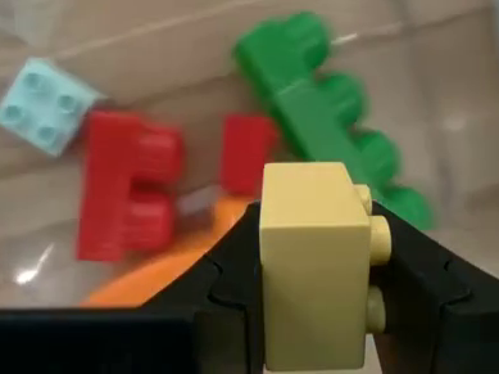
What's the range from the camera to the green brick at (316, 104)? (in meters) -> about 0.180 meters
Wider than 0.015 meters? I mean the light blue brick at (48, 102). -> yes
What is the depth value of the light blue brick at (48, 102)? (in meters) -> about 0.179 meters
